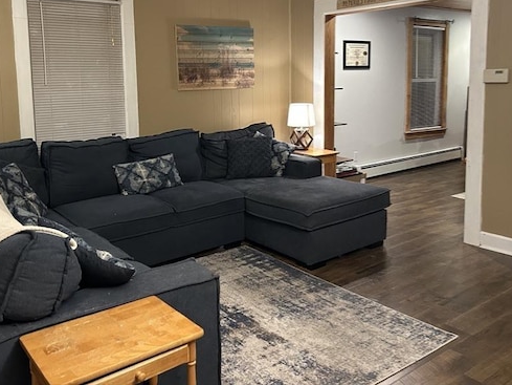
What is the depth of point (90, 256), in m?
1.968
